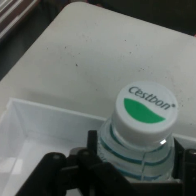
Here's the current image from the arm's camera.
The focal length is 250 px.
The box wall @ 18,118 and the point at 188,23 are 37.2 centimeters apart.
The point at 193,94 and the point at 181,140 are 12.8 centimeters apart.
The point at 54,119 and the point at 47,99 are 8.2 centimeters apart.
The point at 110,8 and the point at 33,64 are 22.1 centimeters apart.
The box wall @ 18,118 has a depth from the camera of 27.7 centimeters.
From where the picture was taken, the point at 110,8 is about 51.3 centimeters away.
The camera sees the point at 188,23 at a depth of 48.2 centimeters.
